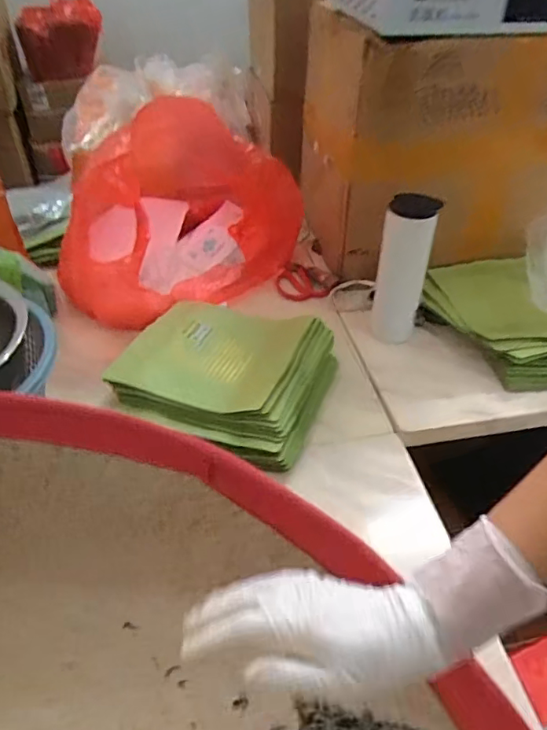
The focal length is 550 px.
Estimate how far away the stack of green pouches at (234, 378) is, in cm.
75.3
